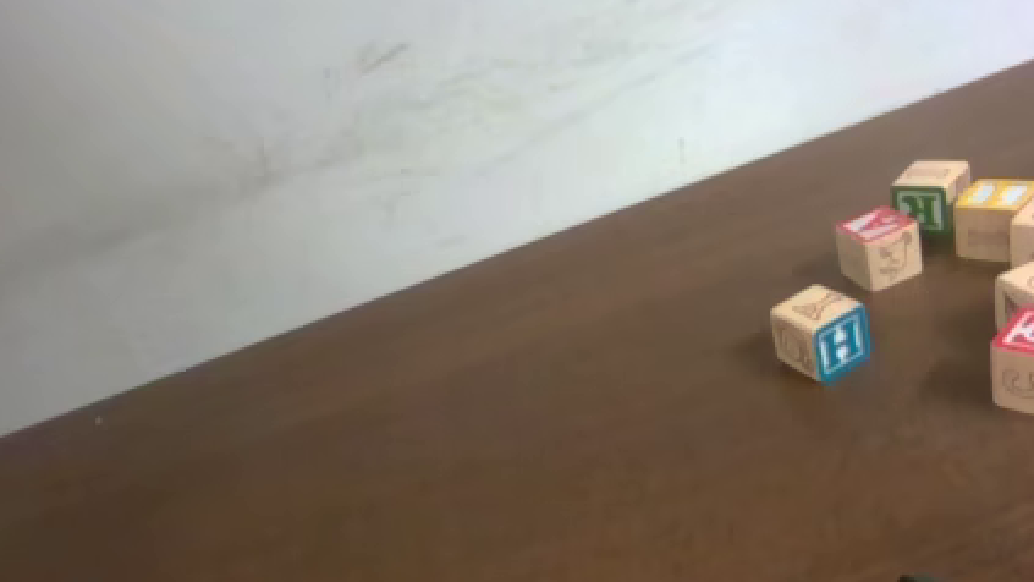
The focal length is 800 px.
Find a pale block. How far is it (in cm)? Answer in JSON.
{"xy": [876, 240], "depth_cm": 39.9}
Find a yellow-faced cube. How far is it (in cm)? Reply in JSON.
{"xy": [991, 204], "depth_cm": 38.8}
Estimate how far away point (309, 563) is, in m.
0.390
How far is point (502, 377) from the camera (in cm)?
47.3
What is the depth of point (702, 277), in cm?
48.8
